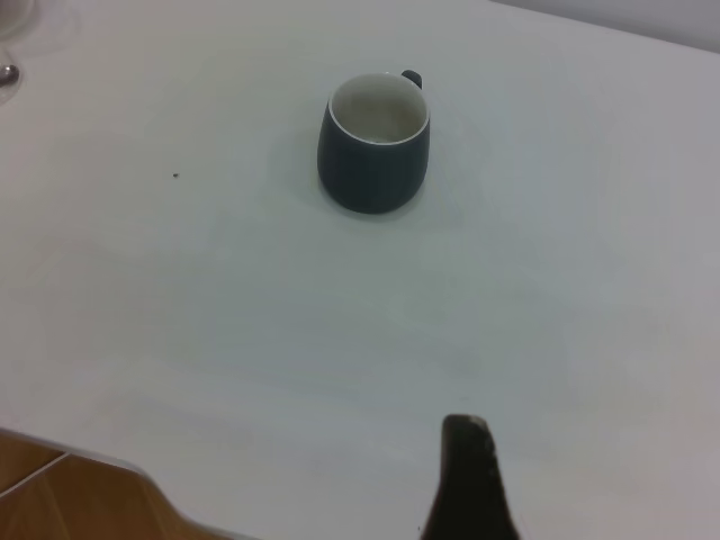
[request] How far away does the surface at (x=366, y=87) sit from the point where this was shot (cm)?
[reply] 56.5 centimeters
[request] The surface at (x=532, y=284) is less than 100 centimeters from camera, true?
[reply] Yep
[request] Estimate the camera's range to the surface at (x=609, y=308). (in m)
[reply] 0.556 meters
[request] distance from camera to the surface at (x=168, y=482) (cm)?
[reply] 46.6 centimeters
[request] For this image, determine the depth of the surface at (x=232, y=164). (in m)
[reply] 0.611 meters
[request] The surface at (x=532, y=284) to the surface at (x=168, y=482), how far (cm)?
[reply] 31.9 centimeters
